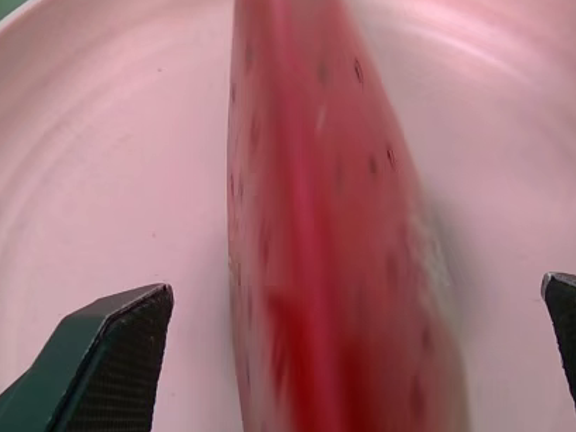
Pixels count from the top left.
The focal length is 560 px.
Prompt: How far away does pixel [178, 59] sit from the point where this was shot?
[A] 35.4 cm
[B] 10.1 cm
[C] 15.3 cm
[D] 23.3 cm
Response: C

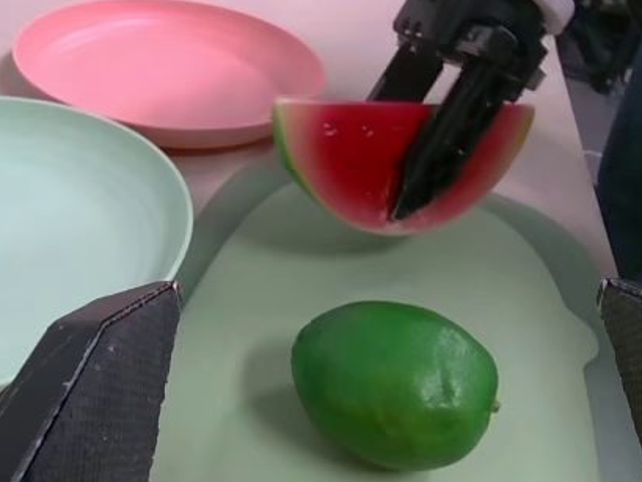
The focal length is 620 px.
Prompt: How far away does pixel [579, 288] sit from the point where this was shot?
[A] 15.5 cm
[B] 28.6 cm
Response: B

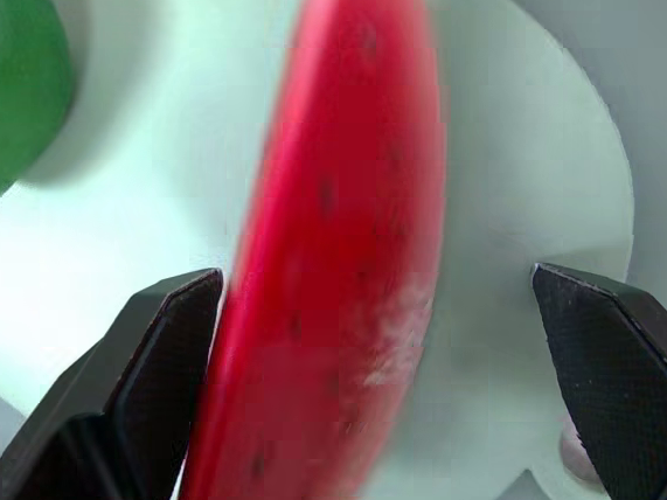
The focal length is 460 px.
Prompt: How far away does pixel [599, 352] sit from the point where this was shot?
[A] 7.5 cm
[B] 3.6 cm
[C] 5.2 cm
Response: A

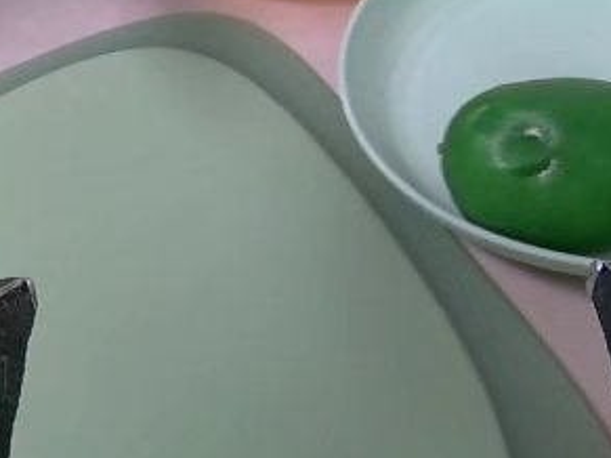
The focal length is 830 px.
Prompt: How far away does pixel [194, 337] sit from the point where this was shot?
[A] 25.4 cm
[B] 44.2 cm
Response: A

